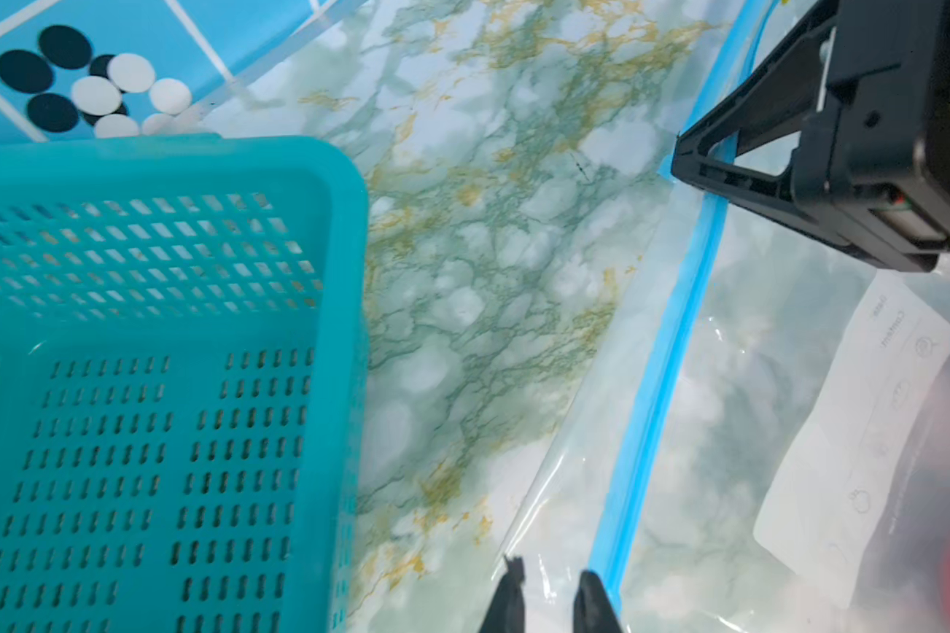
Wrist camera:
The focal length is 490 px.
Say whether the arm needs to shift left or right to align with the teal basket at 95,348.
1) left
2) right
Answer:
1
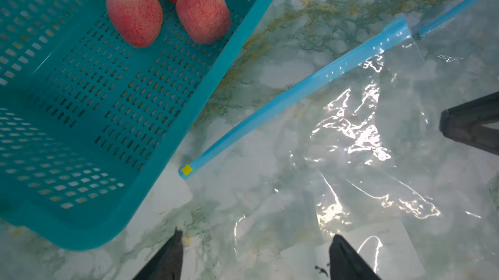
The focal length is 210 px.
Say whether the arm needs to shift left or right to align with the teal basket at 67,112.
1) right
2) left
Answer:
2
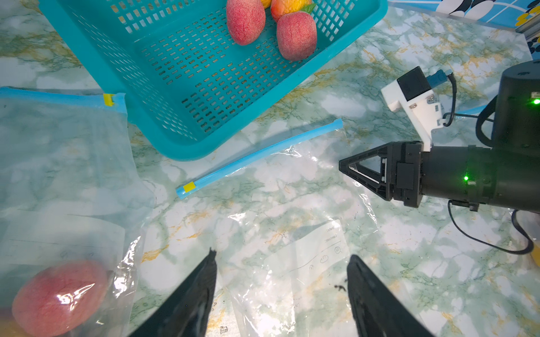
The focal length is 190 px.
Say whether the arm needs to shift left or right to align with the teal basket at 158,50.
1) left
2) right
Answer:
1
